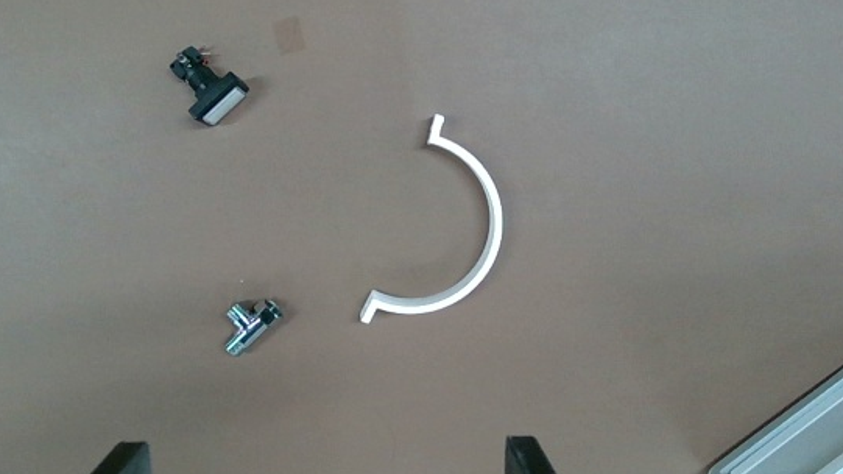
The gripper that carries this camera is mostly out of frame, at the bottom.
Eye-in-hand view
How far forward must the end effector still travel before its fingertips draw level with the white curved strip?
roughly 0.373 m
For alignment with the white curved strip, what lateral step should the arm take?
right 0.025 m
